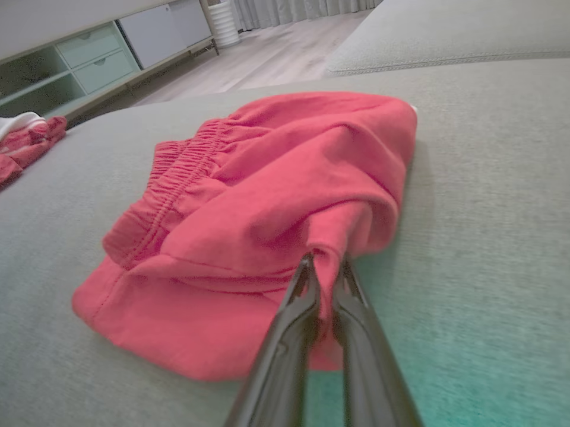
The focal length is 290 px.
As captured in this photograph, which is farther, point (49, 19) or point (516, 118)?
point (49, 19)

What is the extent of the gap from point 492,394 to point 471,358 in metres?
0.013

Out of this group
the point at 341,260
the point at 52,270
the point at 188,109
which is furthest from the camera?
the point at 188,109

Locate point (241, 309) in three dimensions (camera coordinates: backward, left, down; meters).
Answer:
(-0.122, 0.018, 0.040)

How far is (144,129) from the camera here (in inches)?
14.87

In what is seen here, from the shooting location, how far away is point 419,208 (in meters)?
0.149

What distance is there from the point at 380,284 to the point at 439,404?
2.00 inches

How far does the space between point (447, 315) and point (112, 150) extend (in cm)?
37.0

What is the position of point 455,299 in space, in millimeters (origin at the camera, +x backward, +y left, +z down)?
(-110, -70, 35)

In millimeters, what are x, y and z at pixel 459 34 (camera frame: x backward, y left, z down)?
(-473, -291, -302)

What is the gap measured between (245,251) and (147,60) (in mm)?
2605

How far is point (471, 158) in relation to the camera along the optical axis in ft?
0.542

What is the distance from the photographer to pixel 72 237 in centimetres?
23.7

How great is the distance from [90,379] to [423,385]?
155mm

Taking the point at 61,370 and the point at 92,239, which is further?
the point at 92,239

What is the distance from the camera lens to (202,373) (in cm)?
11.4

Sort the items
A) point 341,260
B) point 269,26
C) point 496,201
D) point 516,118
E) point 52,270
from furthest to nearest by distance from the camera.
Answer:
1. point 269,26
2. point 52,270
3. point 516,118
4. point 496,201
5. point 341,260

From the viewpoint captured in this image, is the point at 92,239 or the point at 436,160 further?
the point at 92,239

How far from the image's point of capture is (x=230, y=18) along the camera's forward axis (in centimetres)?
304.6

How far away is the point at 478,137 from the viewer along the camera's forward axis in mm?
178

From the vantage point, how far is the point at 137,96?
7.786 ft

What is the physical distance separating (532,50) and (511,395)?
1.747ft

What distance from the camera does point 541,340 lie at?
0.091 metres
